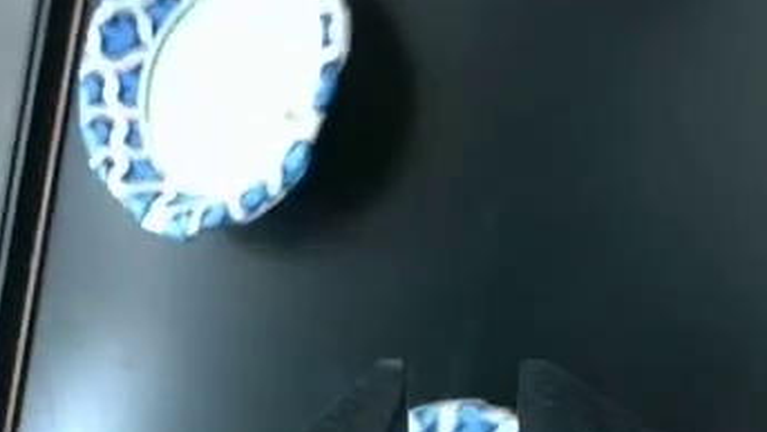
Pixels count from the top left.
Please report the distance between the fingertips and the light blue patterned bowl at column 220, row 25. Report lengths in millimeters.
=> 374 mm
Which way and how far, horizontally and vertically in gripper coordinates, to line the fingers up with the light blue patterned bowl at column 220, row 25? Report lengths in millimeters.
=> 117 mm to the left and 42 mm up
